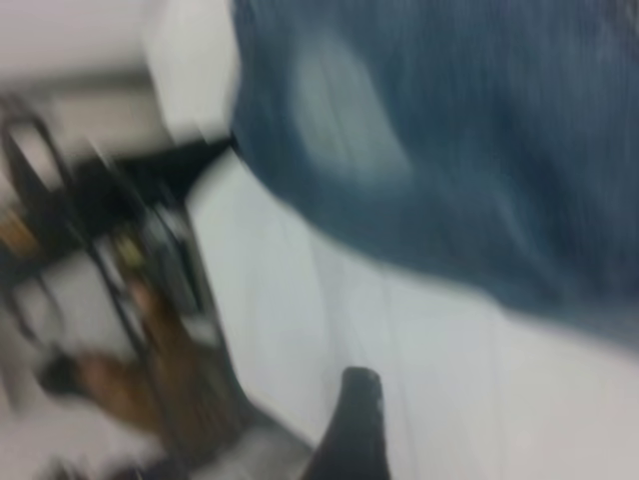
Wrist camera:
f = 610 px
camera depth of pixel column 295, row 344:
62.3 centimeters
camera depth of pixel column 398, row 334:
41.0 centimeters
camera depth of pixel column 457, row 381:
35.9 centimeters
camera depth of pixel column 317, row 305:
53.5 centimeters
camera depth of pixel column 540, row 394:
29.5 centimeters
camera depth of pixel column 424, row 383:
39.8 centimeters
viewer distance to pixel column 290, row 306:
60.4 centimeters
